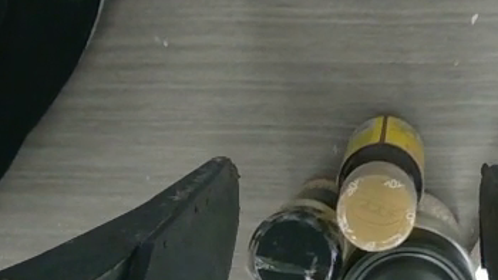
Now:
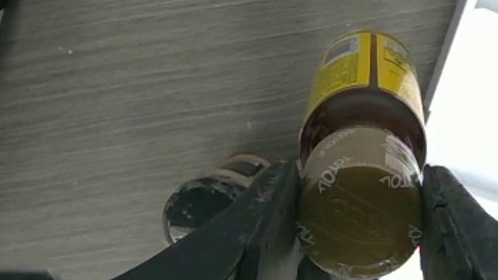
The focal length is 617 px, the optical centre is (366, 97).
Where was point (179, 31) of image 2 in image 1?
[280, 42]
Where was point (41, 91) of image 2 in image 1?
[130, 79]
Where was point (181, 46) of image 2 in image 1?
[279, 56]
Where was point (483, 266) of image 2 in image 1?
on the gripper
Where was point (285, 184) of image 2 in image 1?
on the gripper
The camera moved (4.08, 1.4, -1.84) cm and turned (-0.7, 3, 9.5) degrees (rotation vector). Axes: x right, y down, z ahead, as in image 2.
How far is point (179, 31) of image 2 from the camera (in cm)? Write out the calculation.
Same point in image 1: (280, 42)
Lens distortion: small
Without the rotation = (280, 42) rotated by (0.7, -3, -9.5) degrees = (238, 52)
Shift in x = 238 - 179 = 59 px
Pixels from centre = 238 - 366 = -128 px
Depth = (focal length × move right - pixels from centre × move ahead) / shift = (617 × 4.08 - (-128) × (-1.84)) / 59 = (2517.36 - 235.52) / 59 = 2281.84 / 59 = 38.7 cm
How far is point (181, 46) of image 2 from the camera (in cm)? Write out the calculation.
Same point in image 1: (279, 56)
Lens distortion: small
Without the rotation = (279, 56) rotated by (0.7, -3, -9.5) degrees = (240, 66)
Shift in x = 240 - 181 = 59 px
Pixels from centre = 240 - 366 = -126 px
Depth = (focal length × move right - pixels from centre × move ahead) / shift = (617 × 4.08 - (-126) × (-1.84)) / 59 = (2517.36 - 231.84) / 59 = 2285.52 / 59 = 38.7 cm
